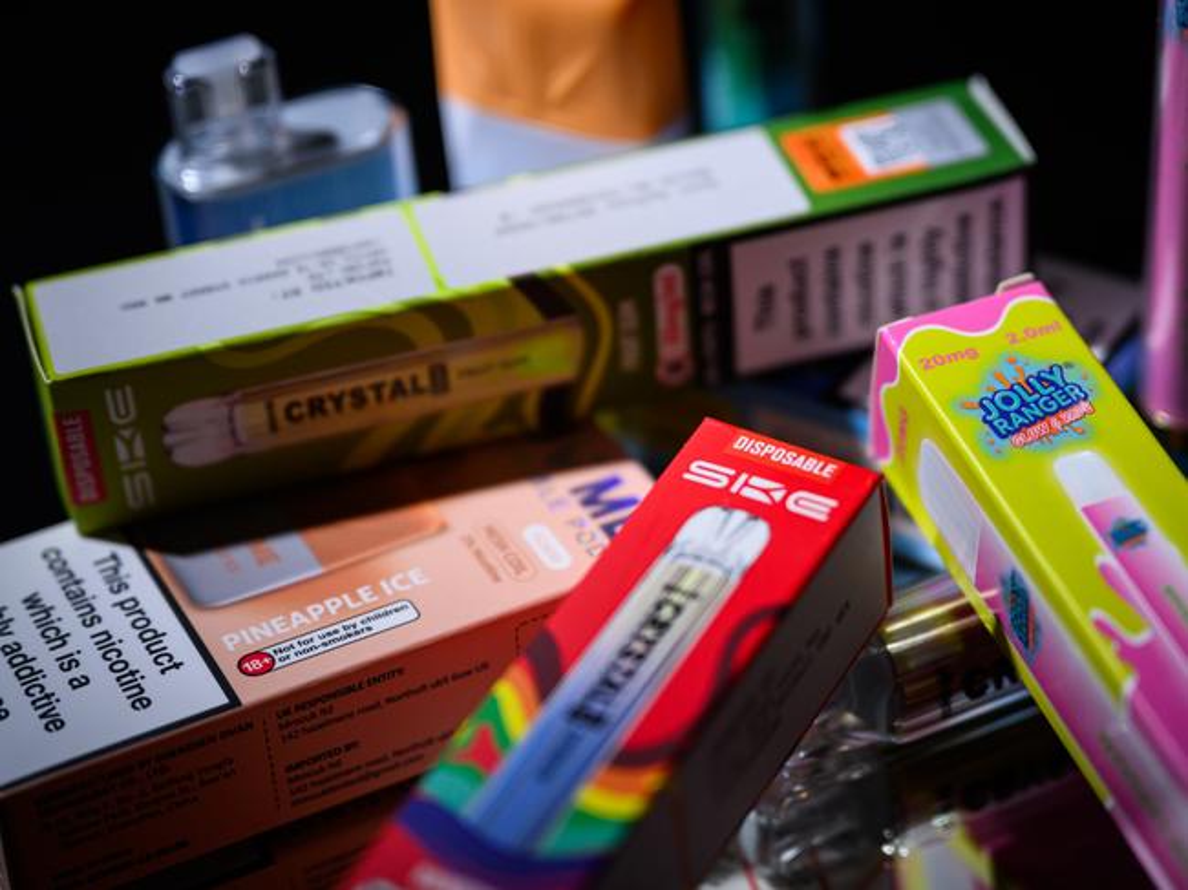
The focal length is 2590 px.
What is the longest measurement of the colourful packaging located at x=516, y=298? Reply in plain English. Looks like 13.2 cm.
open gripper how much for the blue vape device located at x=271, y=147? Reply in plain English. Best guess: 3.5 cm.
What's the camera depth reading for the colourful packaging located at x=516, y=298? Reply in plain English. I'd estimate 33.2 cm.
